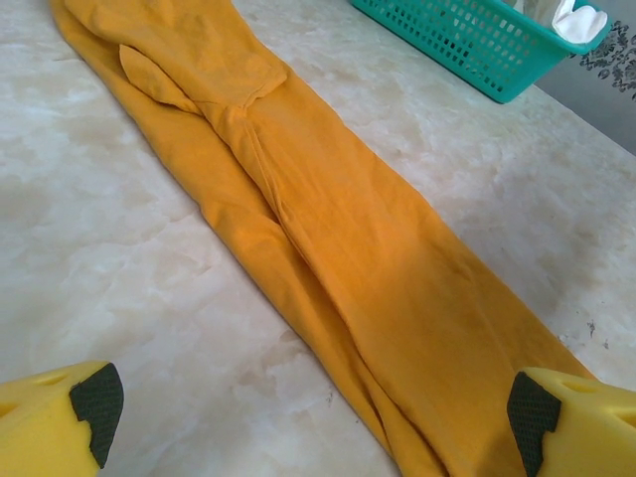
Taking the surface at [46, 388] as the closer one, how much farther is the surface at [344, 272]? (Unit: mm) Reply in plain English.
The distance from the camera to the surface at [344, 272] minus the distance to the surface at [46, 388] comes out to 195 millimeters.
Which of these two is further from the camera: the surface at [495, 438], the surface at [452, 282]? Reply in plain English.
From the camera's viewpoint, the farther of the surface at [495, 438] and the surface at [452, 282] is the surface at [452, 282].
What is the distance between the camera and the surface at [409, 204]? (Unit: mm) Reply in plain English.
The distance between the lens and the surface at [409, 204] is 335 millimeters.
